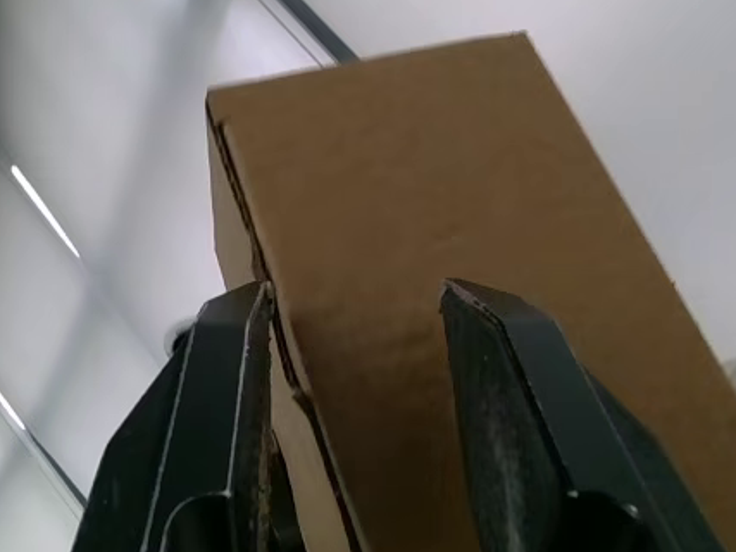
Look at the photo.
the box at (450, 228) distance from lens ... 11.9 centimeters
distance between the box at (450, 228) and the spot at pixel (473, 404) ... 4.2 centimeters
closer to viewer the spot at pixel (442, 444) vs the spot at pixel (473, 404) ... The spot at pixel (473, 404)
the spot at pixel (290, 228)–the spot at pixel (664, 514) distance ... 7.0 centimeters
